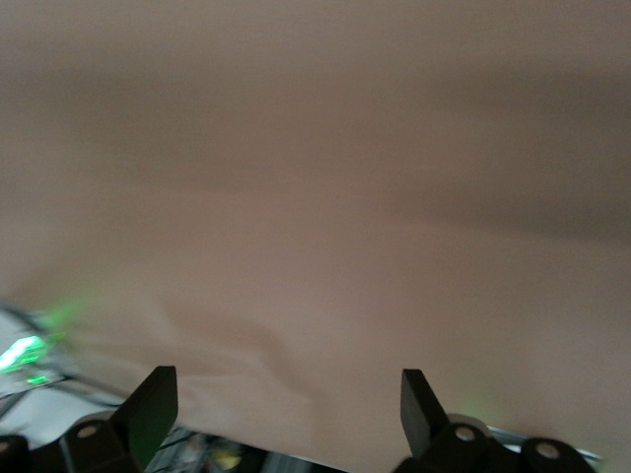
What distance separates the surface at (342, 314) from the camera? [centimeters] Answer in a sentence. The estimated depth of the surface at (342, 314) from the camera is 55.1 cm.
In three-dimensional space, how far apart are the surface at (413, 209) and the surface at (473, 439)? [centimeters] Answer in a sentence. The Euclidean distance from the surface at (413, 209) to the surface at (473, 439) measures 34.5 cm.
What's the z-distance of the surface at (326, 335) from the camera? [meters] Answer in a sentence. The distance from the camera to the surface at (326, 335) is 0.585 m.
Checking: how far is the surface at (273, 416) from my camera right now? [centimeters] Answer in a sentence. The distance from the camera to the surface at (273, 416) is 76.3 cm.
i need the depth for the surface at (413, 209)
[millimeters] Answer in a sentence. In this image, the depth of the surface at (413, 209) is roughly 428 mm.
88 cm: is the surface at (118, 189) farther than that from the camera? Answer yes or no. No.
